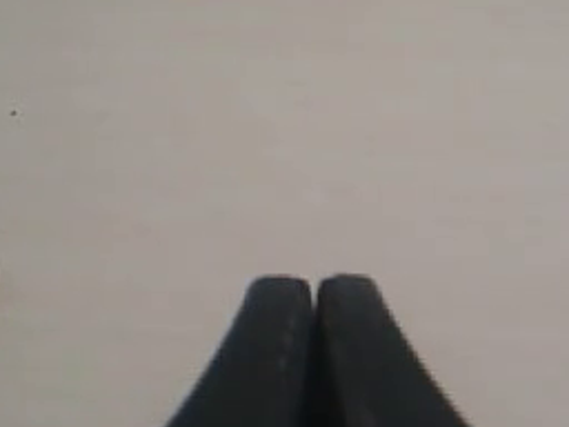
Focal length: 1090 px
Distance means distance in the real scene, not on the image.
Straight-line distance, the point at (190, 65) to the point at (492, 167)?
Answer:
16.1 centimetres
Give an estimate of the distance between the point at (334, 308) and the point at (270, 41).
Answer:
46.4 centimetres
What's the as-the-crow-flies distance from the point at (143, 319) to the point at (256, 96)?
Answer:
15.5 centimetres
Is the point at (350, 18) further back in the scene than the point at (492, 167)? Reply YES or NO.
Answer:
YES
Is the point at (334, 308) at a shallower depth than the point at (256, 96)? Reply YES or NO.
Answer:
YES
